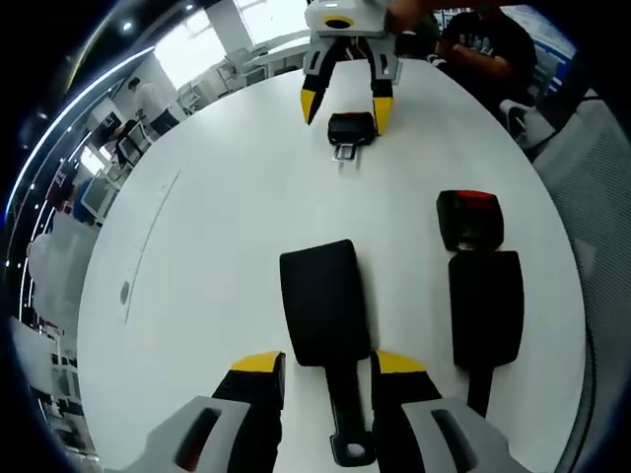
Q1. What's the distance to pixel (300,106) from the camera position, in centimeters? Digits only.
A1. 29.3

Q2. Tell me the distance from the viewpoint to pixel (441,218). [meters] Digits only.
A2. 0.133

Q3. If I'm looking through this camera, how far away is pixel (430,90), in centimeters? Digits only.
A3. 25.1

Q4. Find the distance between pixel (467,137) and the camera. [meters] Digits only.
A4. 0.186

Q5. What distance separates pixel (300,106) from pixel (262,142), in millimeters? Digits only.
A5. 107

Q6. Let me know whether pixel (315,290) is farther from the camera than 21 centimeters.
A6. no

